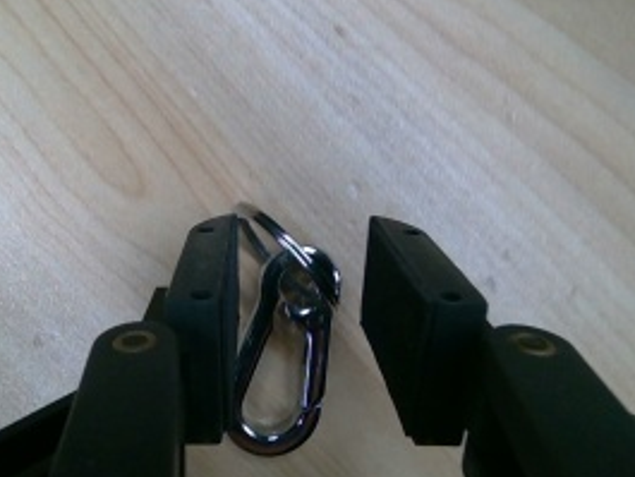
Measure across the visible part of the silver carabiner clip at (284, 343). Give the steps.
Physical span ≈ 5.1 cm
Opposite edges: (280, 455), (289, 237)
Apparent span = √((289 - 280)² + (455 - 237)²) = 218 px
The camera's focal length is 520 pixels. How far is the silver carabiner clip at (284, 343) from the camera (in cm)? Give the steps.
Distance from the camera = focal length · physical span / apparent span = 520 · 5.1 / 218 = 12.2 cm
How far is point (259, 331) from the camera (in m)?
0.12
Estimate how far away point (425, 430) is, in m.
0.08
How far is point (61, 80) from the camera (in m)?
0.12
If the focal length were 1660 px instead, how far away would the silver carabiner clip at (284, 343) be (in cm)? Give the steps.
Distance from the camera = focal length · physical span / apparent span = 1660 · 5.1 / 218 = 38.8 cm
